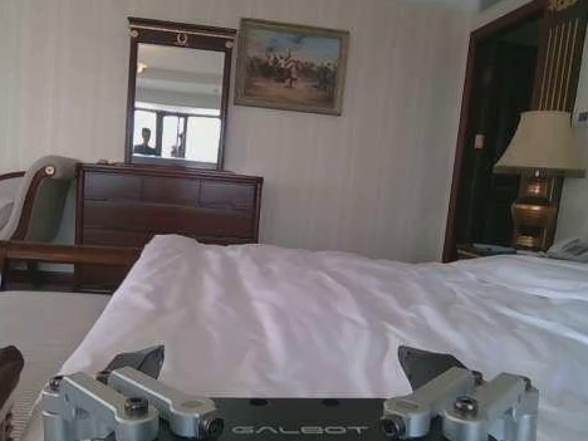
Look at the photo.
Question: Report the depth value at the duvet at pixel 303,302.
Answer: Estimated at 3.0 feet.

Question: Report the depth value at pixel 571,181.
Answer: Estimated at 9.1 feet.

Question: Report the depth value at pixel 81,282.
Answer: Estimated at 9.7 feet.

